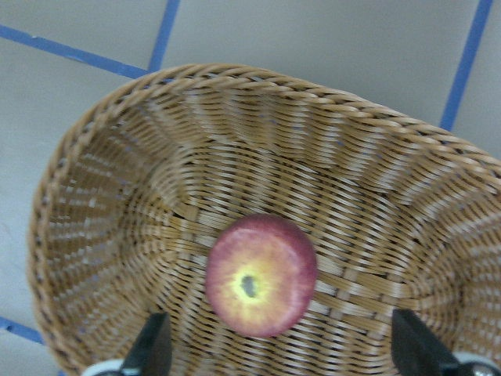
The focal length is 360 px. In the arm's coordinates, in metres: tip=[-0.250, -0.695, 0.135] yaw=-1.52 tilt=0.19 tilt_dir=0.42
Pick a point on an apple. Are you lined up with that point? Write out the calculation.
Apple: pixel (261, 262)
Where the gripper would land: (279, 287)
Offset right in the image ≈ -0.010 m
Offset up in the image ≈ 0.017 m
Image right, in the arm's axes = (cos(yaw), sin(yaw)) = (cos(-1.52), sin(-1.52)) = (0.051, -0.999)
Image up, in the arm's axes = (-sin(yaw), cos(yaw)) = (0.999, 0.051)
Move = offset right * image right + offset up * image up = -0.010 * (0.051, -0.999) + 0.017 * (0.999, 0.051) = (0.016, 0.011) m
Goal = tip + move = (-0.250, -0.695) + (0.016, 0.011) = (-0.234, -0.684) m
Distance to move = sqrt(0.016^2 + 0.011^2) = 0.019 m
Lined up (within 0.02 m)? 0.019 < 0.02, so yes
